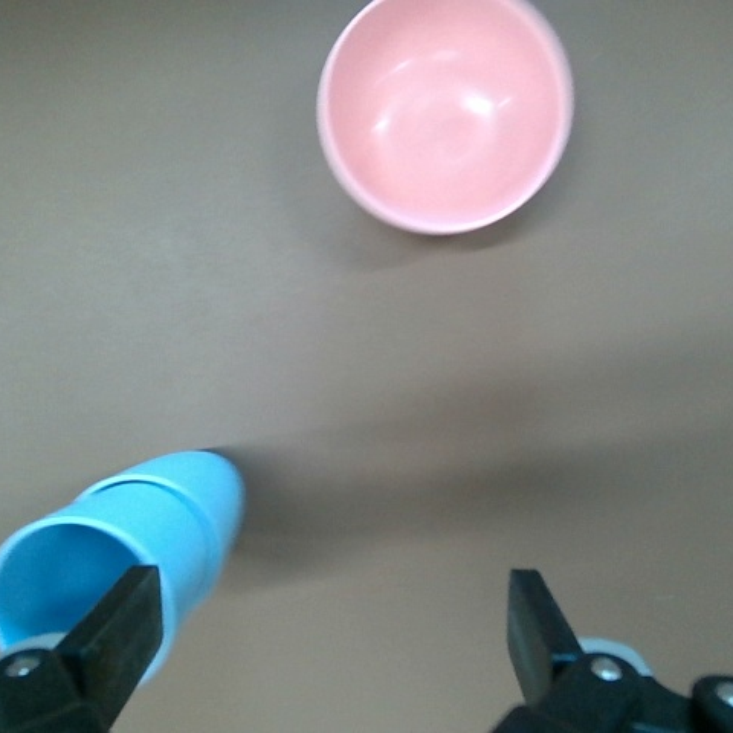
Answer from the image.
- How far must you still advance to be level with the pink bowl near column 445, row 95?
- About 22.1 cm, forward only.
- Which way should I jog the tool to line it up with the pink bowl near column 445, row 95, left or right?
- It's right for the pink bowl near column 445, row 95.
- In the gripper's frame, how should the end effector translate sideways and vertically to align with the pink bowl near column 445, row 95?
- Move the gripper 5.3 cm to the right and 20.3 cm up.
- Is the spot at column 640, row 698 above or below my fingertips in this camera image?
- The spot at column 640, row 698 appears below the fingertips in the camera image.
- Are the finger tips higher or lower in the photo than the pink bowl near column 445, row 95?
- In the photo, the finger tips appear lower than the pink bowl near column 445, row 95.
